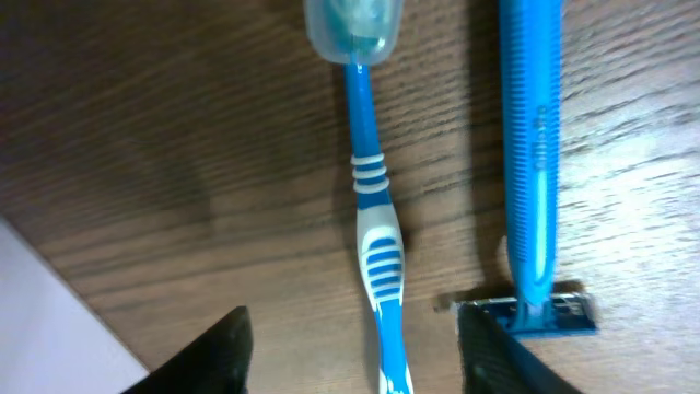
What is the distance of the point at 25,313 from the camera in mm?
125

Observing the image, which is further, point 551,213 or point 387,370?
point 387,370

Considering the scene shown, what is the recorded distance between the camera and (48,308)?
0.132 m

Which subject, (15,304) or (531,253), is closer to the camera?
(531,253)

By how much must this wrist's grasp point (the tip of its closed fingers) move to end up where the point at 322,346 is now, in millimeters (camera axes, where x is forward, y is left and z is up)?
(49, 10, -26)

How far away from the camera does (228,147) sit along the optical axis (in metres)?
0.106

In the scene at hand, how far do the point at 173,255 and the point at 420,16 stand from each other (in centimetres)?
11.3

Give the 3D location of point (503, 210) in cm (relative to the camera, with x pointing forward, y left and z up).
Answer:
(10.5, -4.6, -0.4)

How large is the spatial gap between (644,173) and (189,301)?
157 mm

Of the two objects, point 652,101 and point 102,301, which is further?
point 102,301

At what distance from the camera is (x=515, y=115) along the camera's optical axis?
0.079m

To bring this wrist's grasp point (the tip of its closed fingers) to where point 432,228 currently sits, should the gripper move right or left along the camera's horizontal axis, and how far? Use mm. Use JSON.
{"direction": "right", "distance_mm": 27}

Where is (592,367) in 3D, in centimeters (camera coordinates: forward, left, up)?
(13.1, -9.2, -6.4)

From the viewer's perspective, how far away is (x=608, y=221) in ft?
0.335

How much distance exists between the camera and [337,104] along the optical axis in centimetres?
9.6

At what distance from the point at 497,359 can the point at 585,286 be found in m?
0.066

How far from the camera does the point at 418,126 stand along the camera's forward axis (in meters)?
0.096

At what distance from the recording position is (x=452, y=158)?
0.325ft

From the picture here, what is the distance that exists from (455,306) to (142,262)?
0.117m

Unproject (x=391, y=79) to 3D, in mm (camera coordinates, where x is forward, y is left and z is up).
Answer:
(91, -11, 30)

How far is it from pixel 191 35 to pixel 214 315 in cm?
10.4

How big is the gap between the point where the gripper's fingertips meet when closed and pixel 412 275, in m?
0.035

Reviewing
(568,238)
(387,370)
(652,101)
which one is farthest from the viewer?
(387,370)

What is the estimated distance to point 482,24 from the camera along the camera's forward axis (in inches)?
3.25

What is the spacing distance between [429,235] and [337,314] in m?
0.049

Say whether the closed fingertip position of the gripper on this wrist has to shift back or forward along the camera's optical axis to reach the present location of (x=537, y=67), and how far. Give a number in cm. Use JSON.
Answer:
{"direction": "back", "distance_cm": 2.2}

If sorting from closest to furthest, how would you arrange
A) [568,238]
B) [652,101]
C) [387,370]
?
[652,101] → [568,238] → [387,370]
